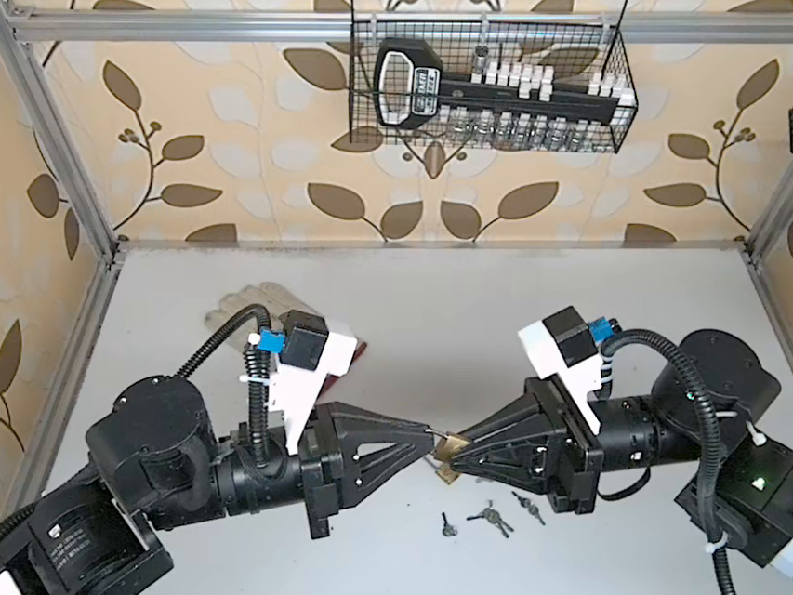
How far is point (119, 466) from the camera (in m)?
0.393
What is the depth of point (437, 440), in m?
0.516
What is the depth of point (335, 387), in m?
1.048
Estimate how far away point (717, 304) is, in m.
1.176
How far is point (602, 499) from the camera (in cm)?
58.4
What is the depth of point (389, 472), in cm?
51.1
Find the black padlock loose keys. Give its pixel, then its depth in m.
(493, 516), 0.908 m
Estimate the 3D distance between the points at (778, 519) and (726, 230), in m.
0.898
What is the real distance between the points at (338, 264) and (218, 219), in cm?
22.9
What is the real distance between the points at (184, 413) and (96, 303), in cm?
89.4
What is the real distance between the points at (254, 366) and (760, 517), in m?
0.366
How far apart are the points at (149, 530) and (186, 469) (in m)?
0.054
